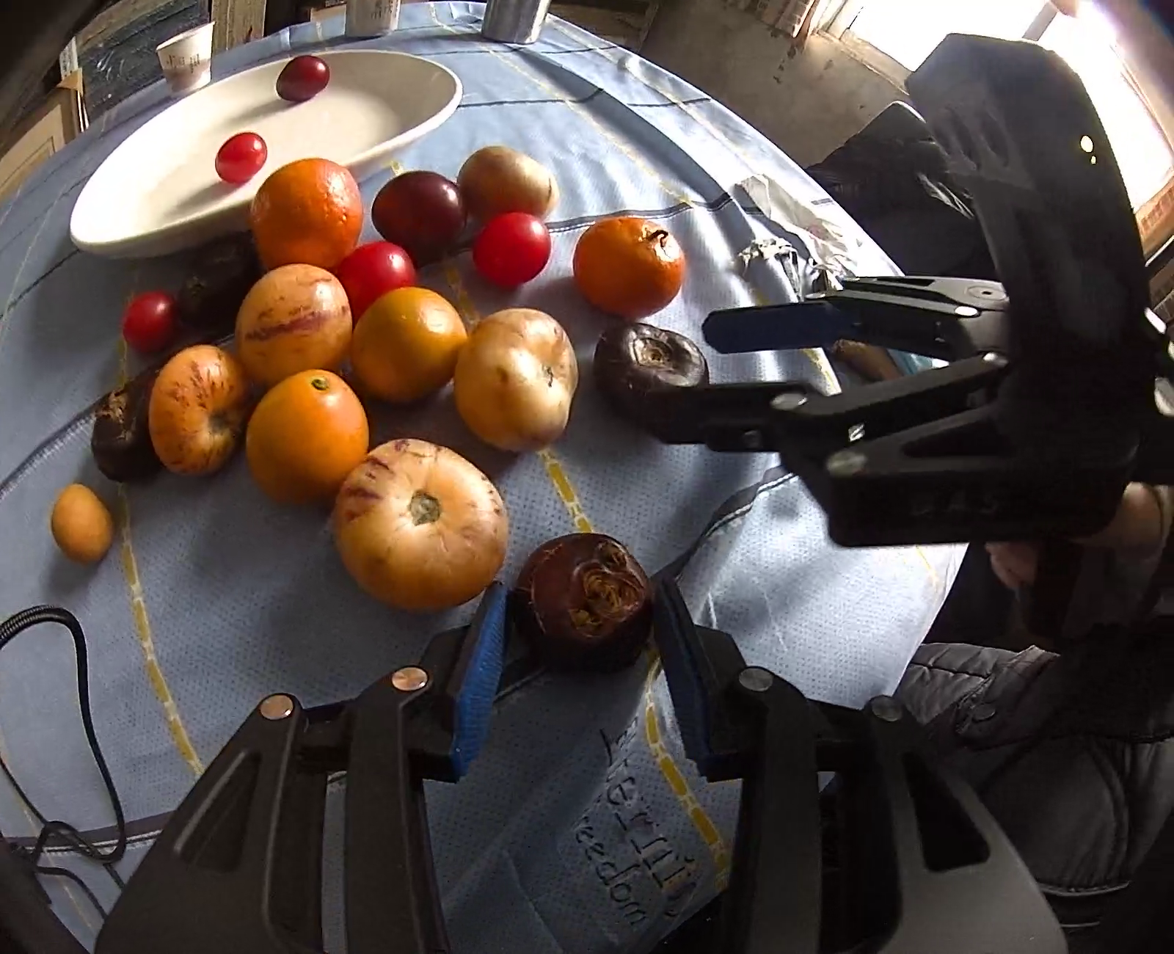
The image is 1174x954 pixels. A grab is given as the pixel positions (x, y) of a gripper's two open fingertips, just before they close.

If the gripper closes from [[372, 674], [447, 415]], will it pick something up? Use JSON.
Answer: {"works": false, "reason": "blocked"}

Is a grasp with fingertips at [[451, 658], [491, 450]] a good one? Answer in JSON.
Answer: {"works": false, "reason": "blocked"}

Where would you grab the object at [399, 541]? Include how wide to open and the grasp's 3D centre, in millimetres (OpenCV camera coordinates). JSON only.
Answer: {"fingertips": [[320, 582], [535, 498]], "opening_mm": 68, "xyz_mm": [-43, 16, 121]}

